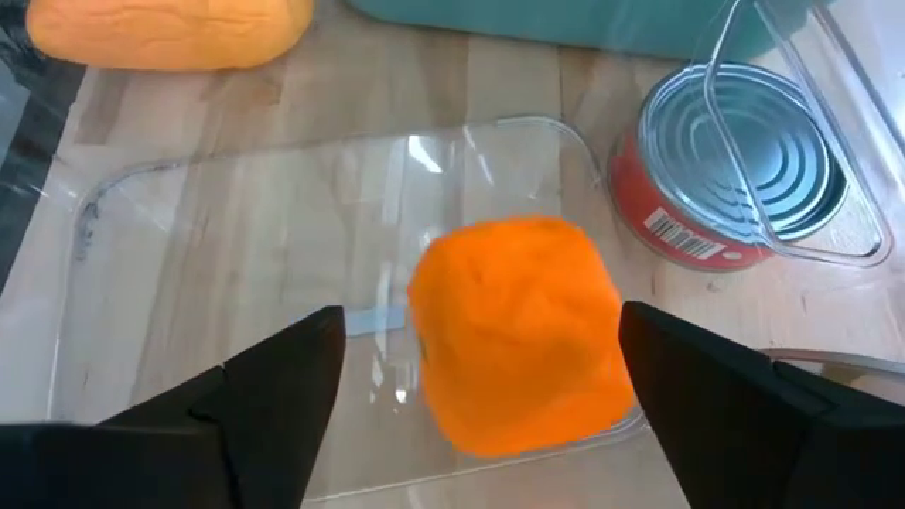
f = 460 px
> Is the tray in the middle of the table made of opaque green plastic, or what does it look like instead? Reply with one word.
Transparent
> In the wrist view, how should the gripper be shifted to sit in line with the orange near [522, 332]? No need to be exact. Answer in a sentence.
I'd say 10 mm to the right and 10 mm down.
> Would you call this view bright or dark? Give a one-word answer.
Bright
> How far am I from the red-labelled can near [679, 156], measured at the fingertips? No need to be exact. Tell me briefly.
Something like 131 mm.
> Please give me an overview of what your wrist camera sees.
A bright orange, soft-looking item sits between two black gripper fingers, over a clear plastic tray on a wooden surface. To the right is a metal can with a red label, next to another clear plastic container. A paler orange object and part of a teal item are at the top edge.
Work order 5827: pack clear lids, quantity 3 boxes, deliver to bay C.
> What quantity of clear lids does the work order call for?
3 boxes
